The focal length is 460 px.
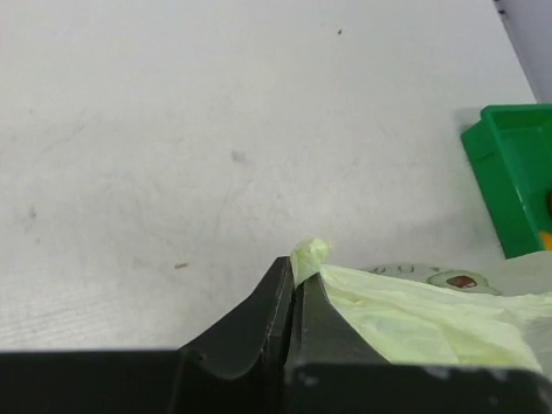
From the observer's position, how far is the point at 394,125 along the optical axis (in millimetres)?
603

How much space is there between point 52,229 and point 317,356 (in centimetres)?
35.8

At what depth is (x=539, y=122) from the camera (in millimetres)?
744

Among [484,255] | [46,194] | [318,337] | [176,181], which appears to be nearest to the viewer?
[318,337]

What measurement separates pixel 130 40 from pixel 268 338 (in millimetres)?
450

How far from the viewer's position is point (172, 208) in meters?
0.432

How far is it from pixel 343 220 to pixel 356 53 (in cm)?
24.4

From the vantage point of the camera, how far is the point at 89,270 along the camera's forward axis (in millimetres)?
383

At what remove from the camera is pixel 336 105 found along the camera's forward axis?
567 mm

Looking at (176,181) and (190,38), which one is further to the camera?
(190,38)

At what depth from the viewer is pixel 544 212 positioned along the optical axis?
69.8cm

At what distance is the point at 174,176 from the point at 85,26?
16.6cm

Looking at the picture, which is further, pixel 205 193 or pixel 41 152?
pixel 205 193

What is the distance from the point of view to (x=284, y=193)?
0.492 m

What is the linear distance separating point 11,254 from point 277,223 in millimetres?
234

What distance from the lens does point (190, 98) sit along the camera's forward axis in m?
0.477

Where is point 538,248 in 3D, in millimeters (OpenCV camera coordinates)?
(340, 53, 567)

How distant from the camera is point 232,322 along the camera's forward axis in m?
0.094

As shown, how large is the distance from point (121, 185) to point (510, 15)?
2.773ft

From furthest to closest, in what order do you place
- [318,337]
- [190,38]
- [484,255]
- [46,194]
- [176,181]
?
[484,255] > [190,38] > [176,181] > [46,194] > [318,337]

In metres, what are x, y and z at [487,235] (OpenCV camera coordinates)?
(0.295, 0.040, 0.619)

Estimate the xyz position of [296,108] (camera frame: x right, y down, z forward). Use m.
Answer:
(0.024, -0.114, 0.537)

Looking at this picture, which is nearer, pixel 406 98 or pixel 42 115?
pixel 42 115
